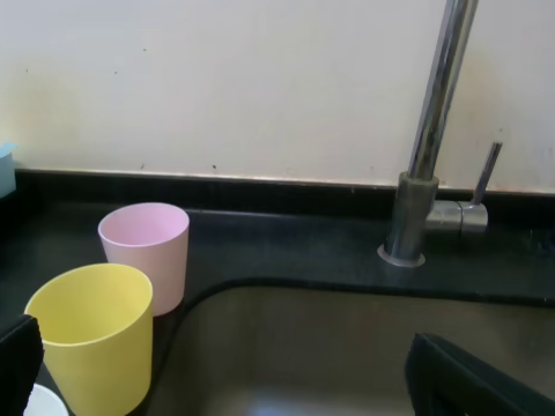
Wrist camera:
In a horizontally mirrored copy of this shot, the pink cup seen at (145,230) sits on which side of the tap seen at (422,214), left or right?
A) right B) left
Answer:
A) right
Suppose the tap seen at (422,214) was accidentally set down in the pink cup seen at (145,230)'s spot. To return it, should it go right or left in this view?
A) right B) left
Answer:
A) right
